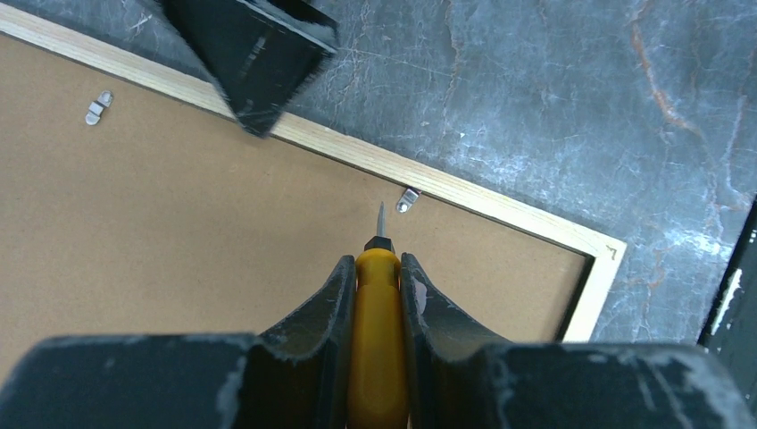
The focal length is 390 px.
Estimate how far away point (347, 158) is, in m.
0.22
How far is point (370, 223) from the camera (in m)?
0.24
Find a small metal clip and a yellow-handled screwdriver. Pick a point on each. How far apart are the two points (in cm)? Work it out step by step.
Small metal clip: at (103, 102), depth: about 22.8 cm
Yellow-handled screwdriver: at (374, 264), depth: about 12.7 cm
Offset in the image plane: about 18.4 cm
Depth offset = 22.8 - 12.7 = 10.1 cm
Straight-line distance = sqrt(offset in the image plane^2 + depth offset^2) = sqrt(18.4^2 + 10.1^2) = 21.0 cm
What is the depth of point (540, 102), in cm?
24.3
